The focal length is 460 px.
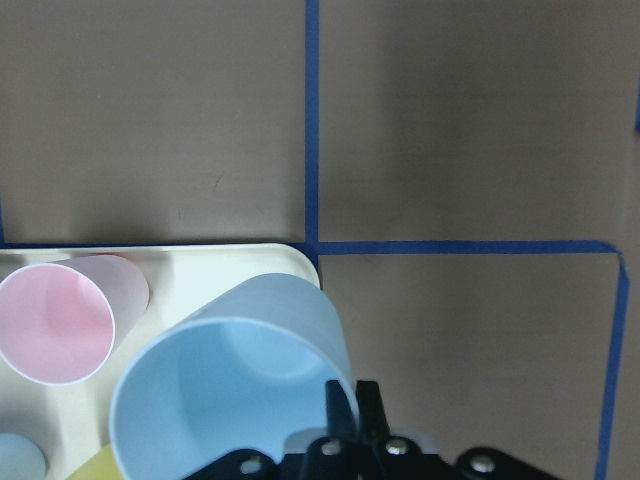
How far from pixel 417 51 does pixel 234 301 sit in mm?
250

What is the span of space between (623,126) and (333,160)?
21.2 centimetres

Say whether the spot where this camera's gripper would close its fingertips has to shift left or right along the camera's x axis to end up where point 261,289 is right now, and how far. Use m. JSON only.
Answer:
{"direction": "left", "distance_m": 0.036}

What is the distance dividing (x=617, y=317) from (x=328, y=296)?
225mm

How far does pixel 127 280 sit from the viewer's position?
0.317m

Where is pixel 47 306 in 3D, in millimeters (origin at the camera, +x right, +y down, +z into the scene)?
(-189, 44, 318)

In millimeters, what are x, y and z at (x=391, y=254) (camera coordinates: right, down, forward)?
(53, 10, 353)

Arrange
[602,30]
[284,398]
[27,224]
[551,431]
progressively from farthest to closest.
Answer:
[551,431] > [27,224] > [602,30] > [284,398]

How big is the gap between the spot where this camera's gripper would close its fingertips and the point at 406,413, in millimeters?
236

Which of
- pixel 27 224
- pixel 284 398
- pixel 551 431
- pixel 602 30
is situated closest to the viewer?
pixel 284 398

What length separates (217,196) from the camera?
1.139 feet

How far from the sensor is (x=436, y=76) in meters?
0.332

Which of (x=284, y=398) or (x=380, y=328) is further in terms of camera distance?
(x=380, y=328)

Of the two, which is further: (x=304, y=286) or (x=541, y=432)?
(x=541, y=432)

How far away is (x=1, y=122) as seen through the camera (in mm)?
340

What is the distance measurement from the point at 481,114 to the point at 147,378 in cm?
28.5

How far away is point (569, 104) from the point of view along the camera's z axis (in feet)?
1.097

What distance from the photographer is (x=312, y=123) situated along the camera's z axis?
13.31 inches

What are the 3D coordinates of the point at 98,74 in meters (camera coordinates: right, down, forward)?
(-0.161, -0.121, 0.334)

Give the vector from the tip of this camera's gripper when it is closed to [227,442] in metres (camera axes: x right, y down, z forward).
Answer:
(-0.049, 0.020, 0.018)

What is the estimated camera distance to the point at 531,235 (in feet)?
1.148

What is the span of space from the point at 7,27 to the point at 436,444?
0.452m

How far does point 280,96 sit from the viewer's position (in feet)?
1.100

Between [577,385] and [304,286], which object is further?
[577,385]

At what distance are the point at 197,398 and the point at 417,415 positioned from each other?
0.242 metres

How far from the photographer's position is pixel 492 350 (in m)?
0.365

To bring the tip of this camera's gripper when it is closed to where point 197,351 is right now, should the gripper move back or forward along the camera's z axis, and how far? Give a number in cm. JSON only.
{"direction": "forward", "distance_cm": 3.2}
